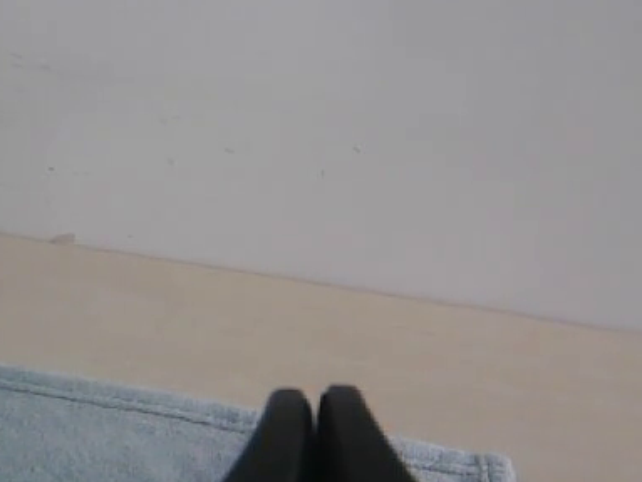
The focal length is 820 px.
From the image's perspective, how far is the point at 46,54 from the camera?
0.652 metres

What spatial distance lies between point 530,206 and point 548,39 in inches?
5.31

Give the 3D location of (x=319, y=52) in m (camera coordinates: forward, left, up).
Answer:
(0.631, 0.001, 0.145)

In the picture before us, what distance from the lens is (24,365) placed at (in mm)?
534

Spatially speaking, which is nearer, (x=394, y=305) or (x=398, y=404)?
(x=398, y=404)

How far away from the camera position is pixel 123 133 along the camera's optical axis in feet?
2.212

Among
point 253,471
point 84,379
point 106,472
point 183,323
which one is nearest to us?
point 253,471

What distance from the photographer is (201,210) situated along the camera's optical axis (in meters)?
0.697

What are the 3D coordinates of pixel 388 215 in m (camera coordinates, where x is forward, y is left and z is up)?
(0.684, -0.056, 0.022)

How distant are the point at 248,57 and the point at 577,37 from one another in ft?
0.810

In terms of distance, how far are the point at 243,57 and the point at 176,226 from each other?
0.524 ft

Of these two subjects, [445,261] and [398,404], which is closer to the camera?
[398,404]

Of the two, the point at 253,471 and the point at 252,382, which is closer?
the point at 253,471

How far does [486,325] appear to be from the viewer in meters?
0.685

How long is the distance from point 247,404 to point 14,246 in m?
0.296

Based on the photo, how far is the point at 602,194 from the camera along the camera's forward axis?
0.662m

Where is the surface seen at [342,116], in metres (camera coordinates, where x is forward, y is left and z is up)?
(0.652, -0.017, 0.099)

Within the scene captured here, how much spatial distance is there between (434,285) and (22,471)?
37.9cm

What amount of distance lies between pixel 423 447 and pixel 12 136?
42.1 centimetres

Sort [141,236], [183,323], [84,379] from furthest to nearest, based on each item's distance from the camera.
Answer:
[141,236] → [183,323] → [84,379]

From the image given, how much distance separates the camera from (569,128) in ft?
2.100

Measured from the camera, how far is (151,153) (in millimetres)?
679

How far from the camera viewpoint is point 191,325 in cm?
61.7
